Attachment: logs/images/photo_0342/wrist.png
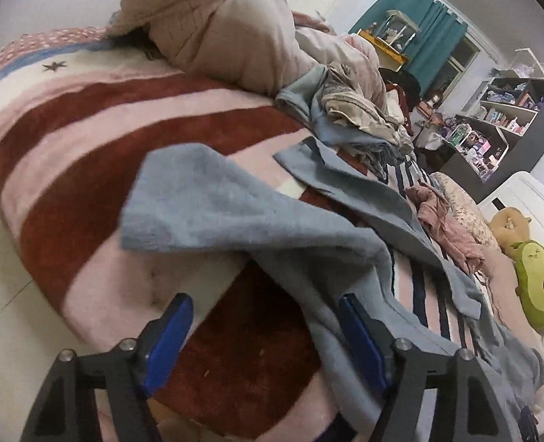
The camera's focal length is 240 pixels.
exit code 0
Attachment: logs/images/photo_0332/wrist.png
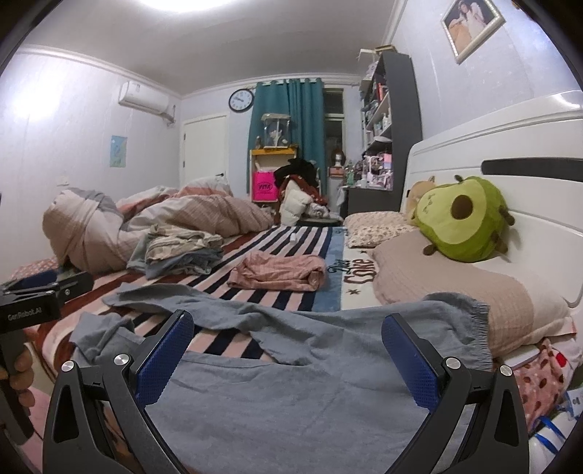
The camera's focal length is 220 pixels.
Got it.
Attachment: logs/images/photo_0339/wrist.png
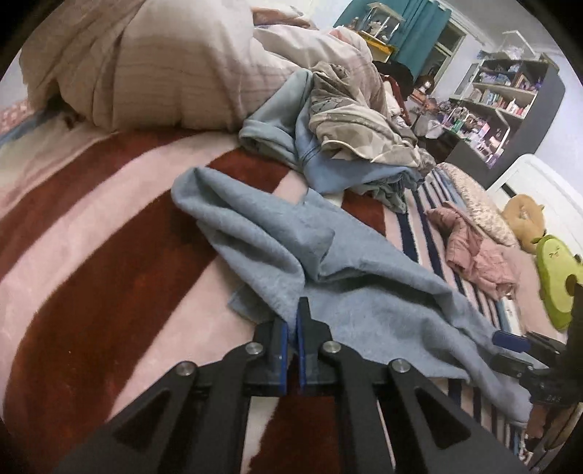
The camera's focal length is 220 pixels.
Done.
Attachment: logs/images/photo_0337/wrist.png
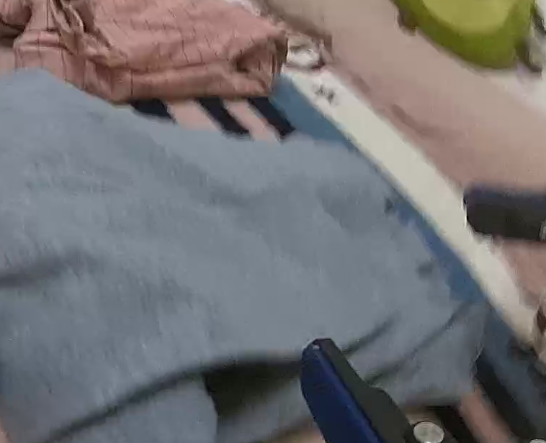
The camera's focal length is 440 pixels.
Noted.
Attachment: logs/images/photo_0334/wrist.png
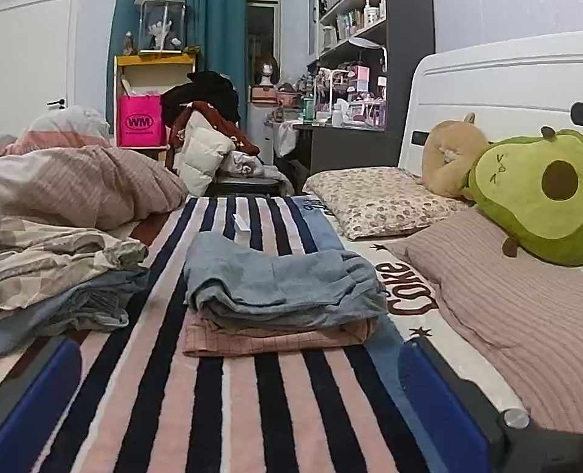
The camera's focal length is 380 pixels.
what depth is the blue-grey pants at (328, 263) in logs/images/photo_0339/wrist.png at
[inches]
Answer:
6.0
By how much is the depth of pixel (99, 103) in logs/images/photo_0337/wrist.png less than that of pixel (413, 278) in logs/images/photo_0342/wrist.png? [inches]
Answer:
2.9
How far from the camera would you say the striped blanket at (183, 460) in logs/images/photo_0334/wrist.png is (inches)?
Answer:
10.9
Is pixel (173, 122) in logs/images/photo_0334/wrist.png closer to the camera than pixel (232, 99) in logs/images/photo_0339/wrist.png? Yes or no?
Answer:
No
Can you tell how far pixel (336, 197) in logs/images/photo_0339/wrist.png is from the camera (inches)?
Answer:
10.7
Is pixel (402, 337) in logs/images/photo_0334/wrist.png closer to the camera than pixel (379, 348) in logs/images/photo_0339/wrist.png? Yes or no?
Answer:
No
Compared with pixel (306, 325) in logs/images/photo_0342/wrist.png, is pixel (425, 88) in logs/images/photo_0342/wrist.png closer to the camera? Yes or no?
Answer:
No
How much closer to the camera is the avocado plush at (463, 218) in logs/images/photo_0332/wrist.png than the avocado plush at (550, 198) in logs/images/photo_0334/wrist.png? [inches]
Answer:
4.7
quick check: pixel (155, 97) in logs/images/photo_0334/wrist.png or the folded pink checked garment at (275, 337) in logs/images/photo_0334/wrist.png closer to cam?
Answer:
folded pink checked garment at (275, 337) in logs/images/photo_0334/wrist.png
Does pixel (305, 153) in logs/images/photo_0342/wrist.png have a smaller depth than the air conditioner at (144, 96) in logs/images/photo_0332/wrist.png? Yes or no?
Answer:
Yes
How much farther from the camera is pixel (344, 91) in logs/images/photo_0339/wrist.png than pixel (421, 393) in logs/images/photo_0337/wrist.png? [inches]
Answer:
2.2
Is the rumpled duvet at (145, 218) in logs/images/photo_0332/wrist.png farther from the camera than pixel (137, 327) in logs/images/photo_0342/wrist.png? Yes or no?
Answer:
Yes
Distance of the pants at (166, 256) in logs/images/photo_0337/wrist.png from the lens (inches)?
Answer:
5.6
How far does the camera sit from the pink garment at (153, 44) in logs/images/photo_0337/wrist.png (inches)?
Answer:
13.4
